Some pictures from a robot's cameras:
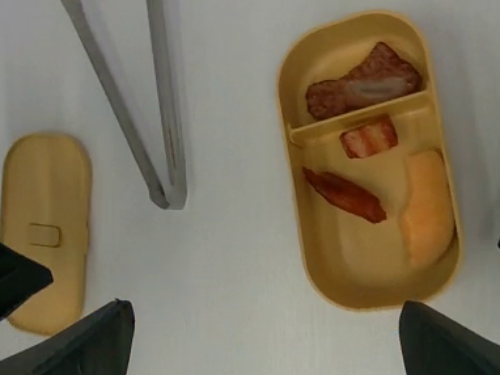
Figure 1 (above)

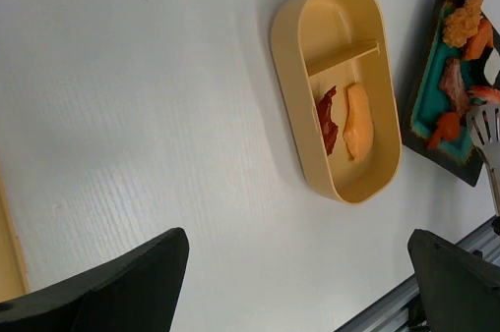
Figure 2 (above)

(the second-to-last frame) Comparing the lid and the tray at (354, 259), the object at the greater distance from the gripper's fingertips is the lid.
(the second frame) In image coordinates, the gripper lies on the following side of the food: left.
